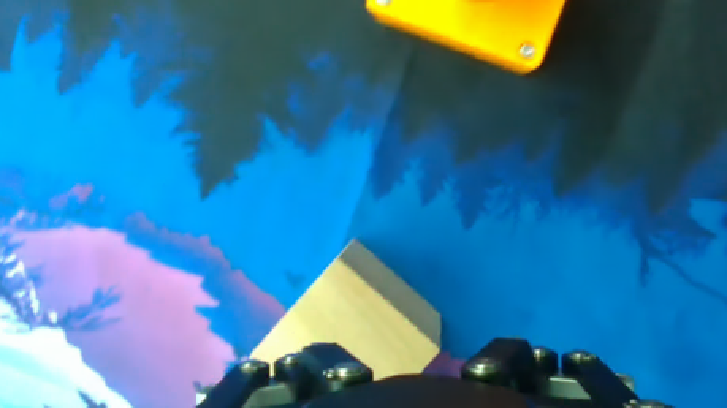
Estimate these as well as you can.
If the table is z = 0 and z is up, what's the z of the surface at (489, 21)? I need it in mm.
63 mm
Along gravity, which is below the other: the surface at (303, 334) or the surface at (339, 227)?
the surface at (339, 227)
